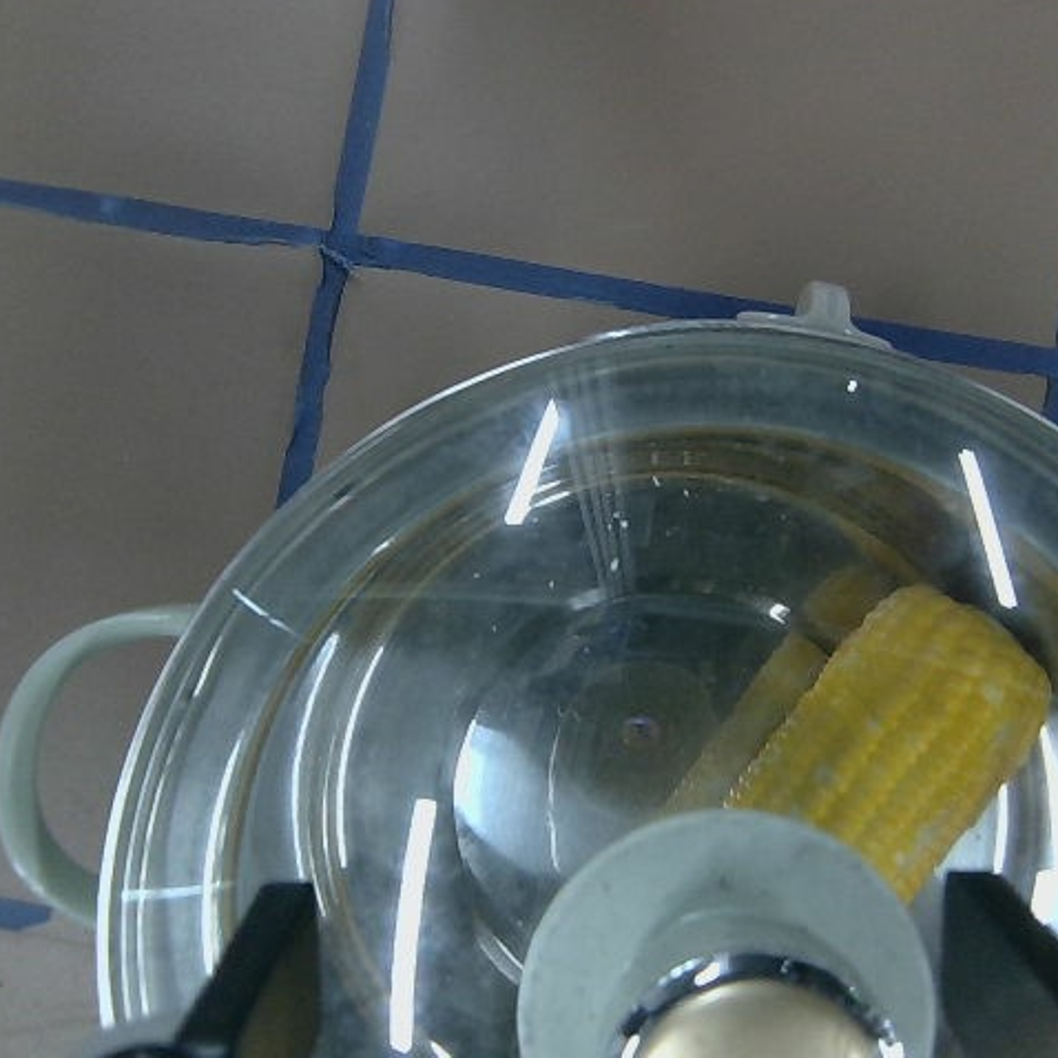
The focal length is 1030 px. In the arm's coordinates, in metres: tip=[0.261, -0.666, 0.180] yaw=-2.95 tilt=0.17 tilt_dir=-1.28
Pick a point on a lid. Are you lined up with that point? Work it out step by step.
Lid: at (465, 660)
Where the gripper would land: (618, 874)
Error right in the image ≈ -0.038 m
Error up in the image ≈ 0.027 m
Image right, in the arm's axes = (cos(yaw), sin(yaw)) = (cos(-2.95), sin(-2.95)) = (-0.982, -0.190)
Image up, in the arm's axes = (-sin(yaw), cos(yaw)) = (0.190, -0.982)
Move = error right × image right + error up × image up = -0.038 × (-0.982, -0.190) + 0.027 × (0.190, -0.982) = (0.042, -0.019) m
Goal = tip + move = (0.261, -0.666) + (0.042, -0.019) = (0.303, -0.685) m
Length of the move = √(0.042² + (-0.019)²) = 0.046 m
Lined up (within 0.02 m)? 0.046 ≥ 0.02, so no
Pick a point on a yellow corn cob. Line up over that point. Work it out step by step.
Yellow corn cob: at (924, 713)
Where the gripper would land: (618, 874)
Error right in the image ≈ 0.076 m
Error up in the image ≈ 0.017 m
Image right, in the arm's axes = (cos(yaw), sin(yaw)) = (cos(-2.95), sin(-2.95)) = (-0.982, -0.190)
Image up, in the arm's axes = (-sin(yaw), cos(yaw)) = (0.190, -0.982)
Move = error right × image right + error up × image up = 0.076 × (-0.982, -0.190) + 0.017 × (0.190, -0.982) = (-0.071, -0.031) m
Goal = tip + move = (0.261, -0.666) + (-0.071, -0.031) = (0.190, -0.697) m
Length of the move = √((-0.071)² + (-0.031)²) = 0.077 m
Lined up before moving (within 0.02 m)? 0.077 ≥ 0.02, so no
